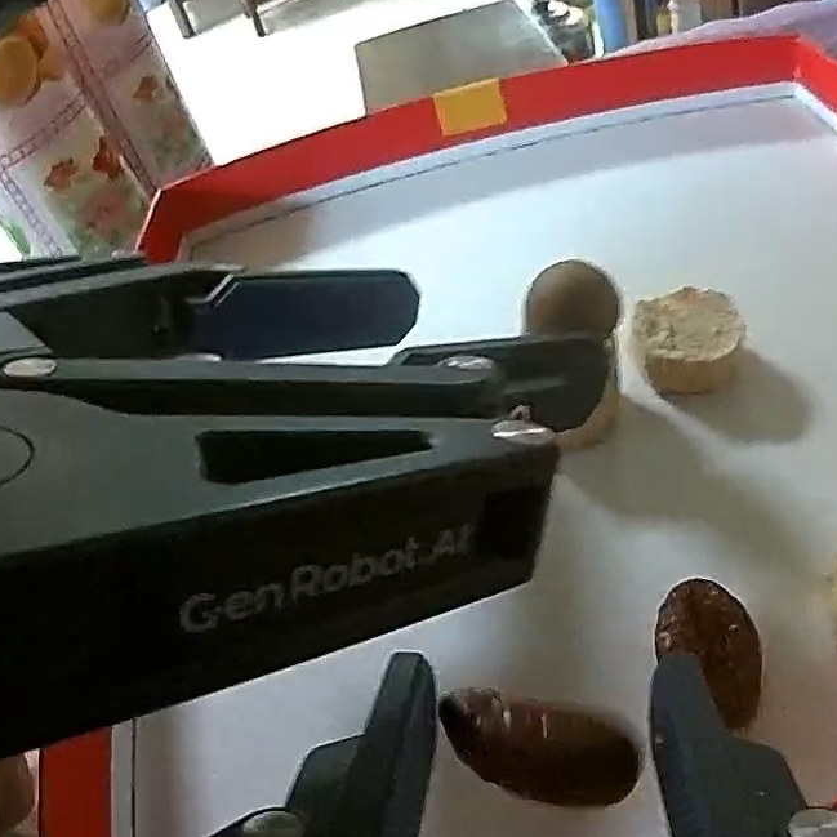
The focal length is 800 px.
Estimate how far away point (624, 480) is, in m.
0.18
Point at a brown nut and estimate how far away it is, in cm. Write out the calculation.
Pixel: (704, 623)
Edge pixels: (665, 595), (762, 692)
Size in the image = √((762 − 665)² + (692 − 595)²) = 137 px
Physical size ≈ 2.6 cm
Depth = focal length × physical size ÷ size in the image = 800 × 2.6 ÷ 137 = 15.2 cm
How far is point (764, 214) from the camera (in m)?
0.24
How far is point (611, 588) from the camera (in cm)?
16.9
